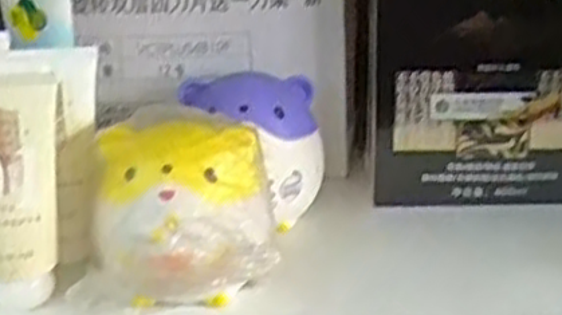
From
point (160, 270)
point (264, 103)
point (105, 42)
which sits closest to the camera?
point (160, 270)

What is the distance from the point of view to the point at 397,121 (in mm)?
489

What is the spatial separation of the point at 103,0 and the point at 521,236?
264 millimetres

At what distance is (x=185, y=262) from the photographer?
15.54 inches

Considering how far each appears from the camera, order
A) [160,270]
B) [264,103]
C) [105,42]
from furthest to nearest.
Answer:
[105,42]
[264,103]
[160,270]

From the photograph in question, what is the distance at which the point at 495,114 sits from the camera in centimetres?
48.2

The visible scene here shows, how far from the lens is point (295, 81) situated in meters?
0.48

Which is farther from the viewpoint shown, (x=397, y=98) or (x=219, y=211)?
(x=397, y=98)

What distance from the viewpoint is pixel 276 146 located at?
466 millimetres

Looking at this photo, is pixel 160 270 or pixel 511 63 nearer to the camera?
pixel 160 270

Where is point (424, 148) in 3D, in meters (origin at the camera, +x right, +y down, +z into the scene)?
(0.078, -0.005, 0.495)

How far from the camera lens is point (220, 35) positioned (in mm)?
509

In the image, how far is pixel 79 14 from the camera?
1.672 feet

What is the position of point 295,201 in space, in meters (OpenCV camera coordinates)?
(0.008, 0.023, 0.479)

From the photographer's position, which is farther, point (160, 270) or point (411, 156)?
point (411, 156)

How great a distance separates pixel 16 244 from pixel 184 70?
15.2 centimetres

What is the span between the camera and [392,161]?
501mm

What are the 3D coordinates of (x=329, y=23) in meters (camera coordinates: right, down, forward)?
(0.027, -0.075, 0.508)

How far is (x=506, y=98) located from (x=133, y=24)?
20.7 cm

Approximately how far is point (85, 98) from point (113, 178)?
1.83 inches

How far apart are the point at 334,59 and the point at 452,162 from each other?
3.49 inches

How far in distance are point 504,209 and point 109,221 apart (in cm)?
22.3

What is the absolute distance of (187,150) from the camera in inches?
15.77
